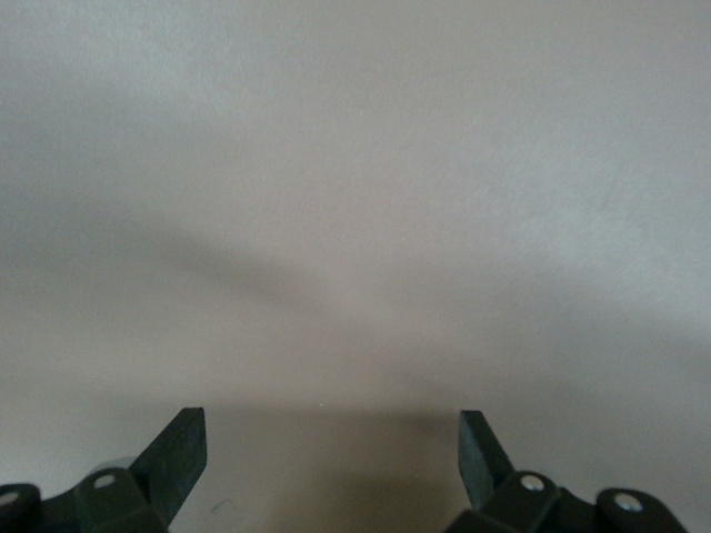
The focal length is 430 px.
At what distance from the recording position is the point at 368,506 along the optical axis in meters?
0.343

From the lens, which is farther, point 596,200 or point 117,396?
point 117,396

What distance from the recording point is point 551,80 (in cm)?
27.1

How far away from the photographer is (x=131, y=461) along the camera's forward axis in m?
0.326

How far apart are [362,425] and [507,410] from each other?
0.361 feet

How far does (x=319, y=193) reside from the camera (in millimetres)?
283

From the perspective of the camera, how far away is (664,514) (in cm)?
9.4

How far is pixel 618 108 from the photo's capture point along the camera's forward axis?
275mm

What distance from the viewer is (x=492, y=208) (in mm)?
289

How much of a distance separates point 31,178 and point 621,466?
1.567 feet

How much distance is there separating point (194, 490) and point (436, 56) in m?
0.359

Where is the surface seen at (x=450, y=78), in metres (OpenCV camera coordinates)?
(0.057, -0.121, 0.269)

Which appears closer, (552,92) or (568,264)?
(552,92)

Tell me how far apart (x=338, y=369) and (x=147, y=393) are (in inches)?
5.57

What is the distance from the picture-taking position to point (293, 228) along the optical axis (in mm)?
288

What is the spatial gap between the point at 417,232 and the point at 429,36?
0.400 feet

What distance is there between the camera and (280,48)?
0.262 m

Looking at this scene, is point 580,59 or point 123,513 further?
point 580,59

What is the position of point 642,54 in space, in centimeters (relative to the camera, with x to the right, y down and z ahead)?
(17.8, -13.6, 26.8)

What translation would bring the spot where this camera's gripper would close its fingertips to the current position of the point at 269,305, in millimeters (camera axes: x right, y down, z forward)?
(-52, -38, 136)

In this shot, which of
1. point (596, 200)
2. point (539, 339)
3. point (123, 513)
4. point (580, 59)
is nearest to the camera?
point (123, 513)

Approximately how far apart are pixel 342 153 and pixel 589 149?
0.162 meters

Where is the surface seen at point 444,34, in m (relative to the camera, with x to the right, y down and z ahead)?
(0.053, -0.145, 0.263)

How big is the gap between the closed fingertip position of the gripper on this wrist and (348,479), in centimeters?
19.9

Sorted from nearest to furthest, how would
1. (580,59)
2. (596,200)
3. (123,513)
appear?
1. (123,513)
2. (580,59)
3. (596,200)

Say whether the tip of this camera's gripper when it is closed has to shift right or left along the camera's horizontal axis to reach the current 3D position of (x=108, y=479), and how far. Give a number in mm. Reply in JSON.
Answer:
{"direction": "left", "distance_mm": 51}

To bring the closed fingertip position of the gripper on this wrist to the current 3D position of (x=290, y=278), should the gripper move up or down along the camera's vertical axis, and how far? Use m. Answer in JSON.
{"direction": "up", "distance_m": 0.058}
